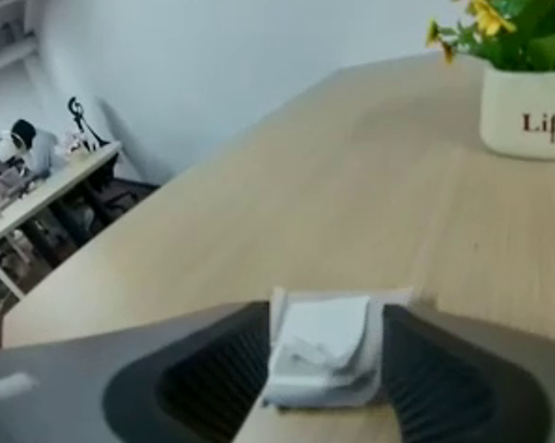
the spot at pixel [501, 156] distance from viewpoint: 19.9 cm
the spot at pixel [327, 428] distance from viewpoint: 11.8 cm
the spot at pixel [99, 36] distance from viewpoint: 162.9 cm
